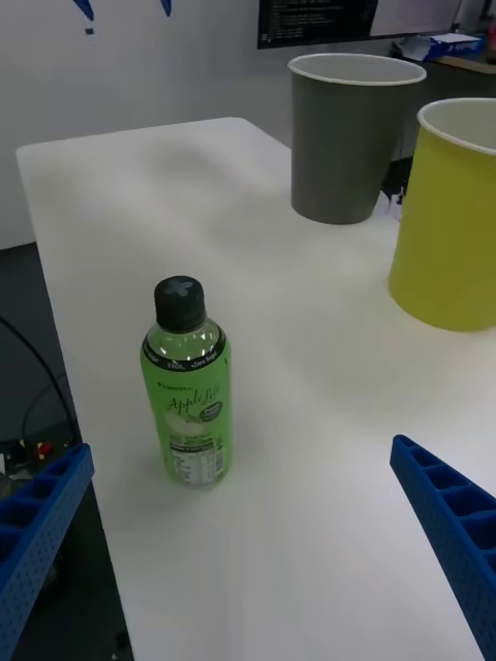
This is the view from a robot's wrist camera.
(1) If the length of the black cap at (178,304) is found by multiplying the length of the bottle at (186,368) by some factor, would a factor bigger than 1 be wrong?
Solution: Yes.
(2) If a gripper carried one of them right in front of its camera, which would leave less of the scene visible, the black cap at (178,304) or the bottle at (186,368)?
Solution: The bottle.
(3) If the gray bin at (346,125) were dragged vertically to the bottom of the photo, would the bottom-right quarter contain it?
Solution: Yes.
